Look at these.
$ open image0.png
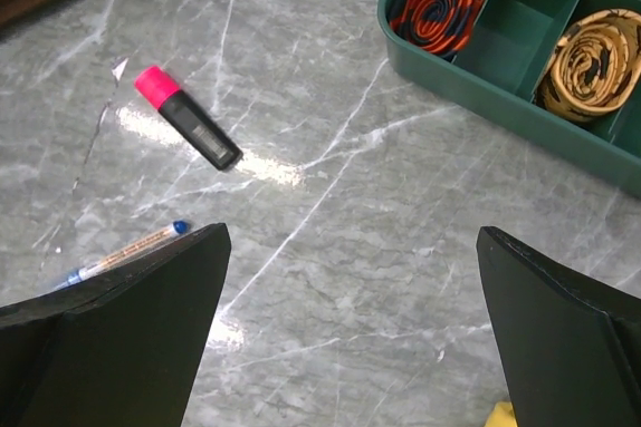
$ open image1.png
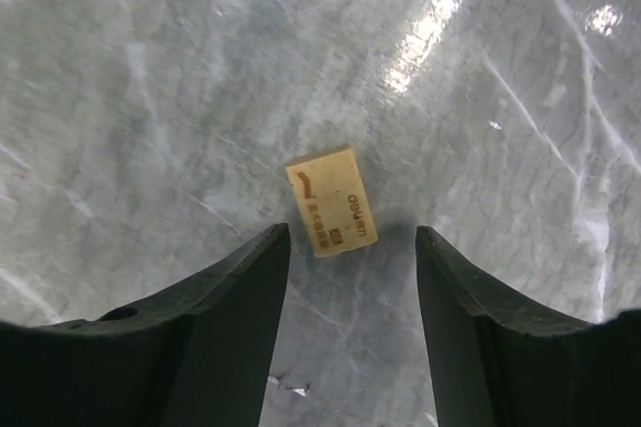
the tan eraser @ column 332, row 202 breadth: 2 centimeters
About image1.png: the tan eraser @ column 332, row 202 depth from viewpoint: 14 centimeters
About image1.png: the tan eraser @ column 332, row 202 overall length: 3 centimeters
